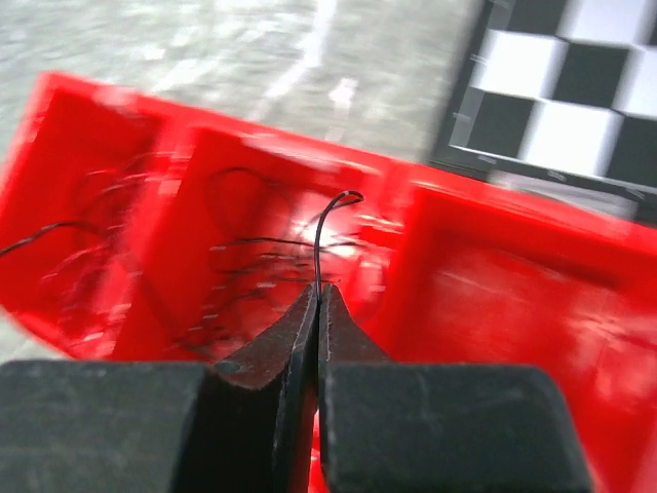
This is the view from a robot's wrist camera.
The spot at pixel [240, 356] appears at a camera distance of 82mm.
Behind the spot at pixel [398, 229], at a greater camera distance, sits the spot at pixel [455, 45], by 87mm.
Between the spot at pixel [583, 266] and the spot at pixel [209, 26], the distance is 315mm.
